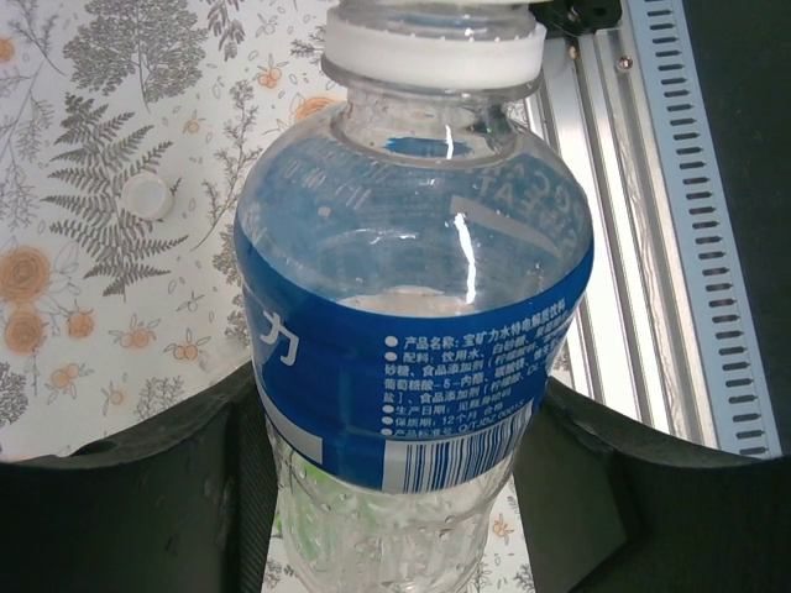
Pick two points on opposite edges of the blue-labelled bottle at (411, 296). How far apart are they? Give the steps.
Real size ≈ 5.5 cm
Endpoints: (245, 296), (580, 296)
Apparent size = 580 − 245 = 335 px
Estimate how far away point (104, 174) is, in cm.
34.8
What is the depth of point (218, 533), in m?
0.091
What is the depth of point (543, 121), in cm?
34.9
